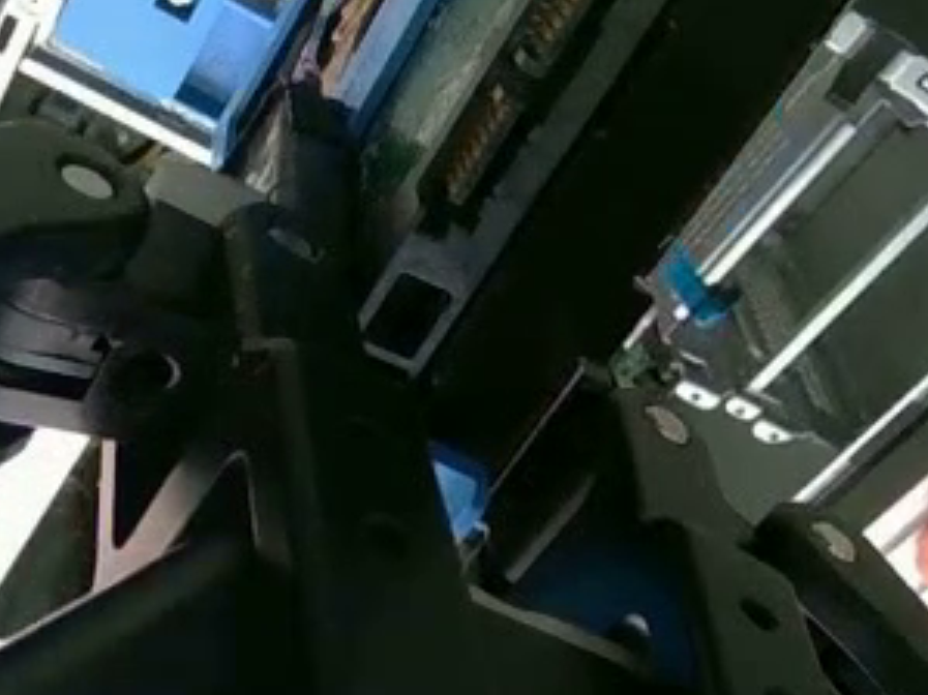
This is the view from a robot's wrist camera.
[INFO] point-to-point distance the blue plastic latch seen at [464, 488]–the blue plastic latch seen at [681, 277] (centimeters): 25.6
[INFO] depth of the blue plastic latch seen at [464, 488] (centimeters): 12.7
